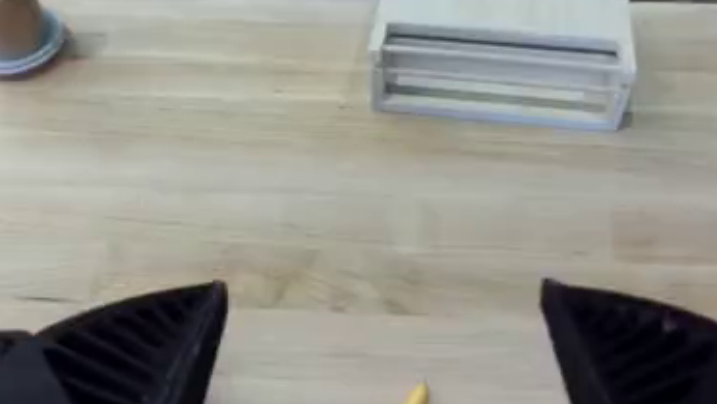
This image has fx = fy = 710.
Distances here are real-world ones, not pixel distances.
The estimated distance from pixel (x=45, y=159) to pixel (x=632, y=165) is 42.5 centimetres.
Pixel (x=373, y=316) lies at roughly 43.5 centimetres from the camera.
Pixel (x=632, y=165) has a depth from the camera of 50.0 centimetres.
The image puts pixel (x=410, y=223) at a depth of 47.6 centimetres.
Between pixel (x=410, y=223) and pixel (x=373, y=316), the distance is 7.5 centimetres.
Measured from the camera, the farther of pixel (x=629, y=118) and pixel (x=285, y=267) is pixel (x=629, y=118).
